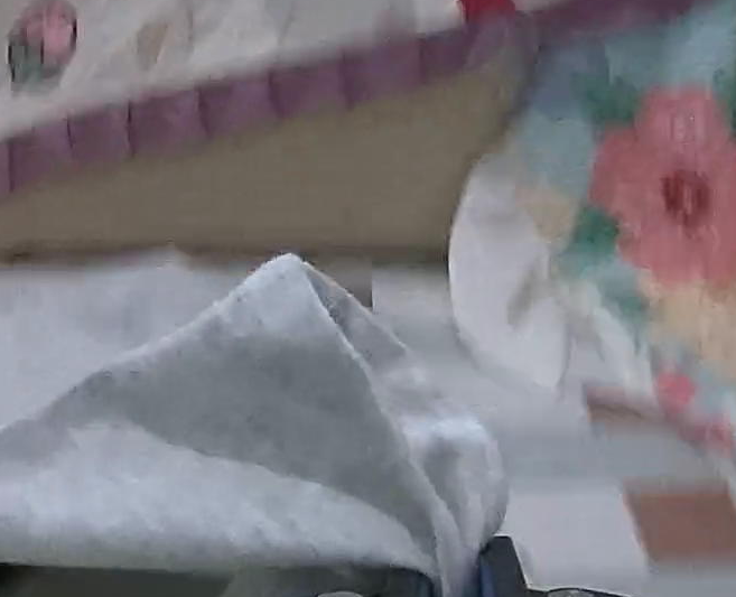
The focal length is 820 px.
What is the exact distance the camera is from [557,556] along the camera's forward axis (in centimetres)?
34.2

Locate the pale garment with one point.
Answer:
(149,450)

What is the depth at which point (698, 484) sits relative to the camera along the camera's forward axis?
1.249ft

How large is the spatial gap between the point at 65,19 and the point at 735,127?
0.529m

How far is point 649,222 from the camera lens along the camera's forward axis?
59.2 cm

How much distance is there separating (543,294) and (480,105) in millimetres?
186

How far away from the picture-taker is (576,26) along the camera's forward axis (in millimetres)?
605

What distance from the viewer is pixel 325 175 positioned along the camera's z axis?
67.9cm

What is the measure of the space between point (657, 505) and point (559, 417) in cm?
8.4

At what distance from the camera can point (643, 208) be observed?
23.57 inches

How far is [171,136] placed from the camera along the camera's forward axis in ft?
2.162

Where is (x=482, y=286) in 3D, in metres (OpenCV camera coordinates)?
(0.078, -0.009, 0.562)

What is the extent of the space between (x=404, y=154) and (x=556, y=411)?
0.299 metres

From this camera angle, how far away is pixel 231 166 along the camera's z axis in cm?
67.6

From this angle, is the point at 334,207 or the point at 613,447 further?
the point at 334,207

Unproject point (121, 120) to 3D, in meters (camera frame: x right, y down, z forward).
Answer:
(-0.204, -0.148, 0.655)

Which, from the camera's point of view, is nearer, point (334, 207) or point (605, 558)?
point (605, 558)
